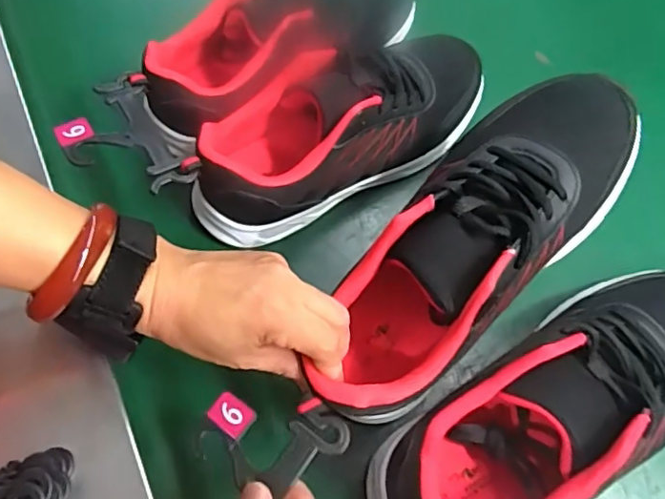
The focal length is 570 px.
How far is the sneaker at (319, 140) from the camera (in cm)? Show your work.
Edge pixels: (191, 197), (478, 55)
Physical span parallel to the image plane: about 24.3 cm
Apparent span = sqrt((478 - 191)^2 + (197 - 55)^2) = 320 px
Depth = focal length * physical span / apparent span = 570 * 24.3 / 320 = 43.3 cm
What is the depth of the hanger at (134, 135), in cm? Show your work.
Edge pixels: (94, 86), (160, 190)
Physical span parallel to the image plane: about 8.3 cm
Apparent span = sqrt((160 - 94)^2 + (190 - 86)^2) = 123 px
Depth = focal length * physical span / apparent span = 570 * 8.3 / 123 = 38.5 cm
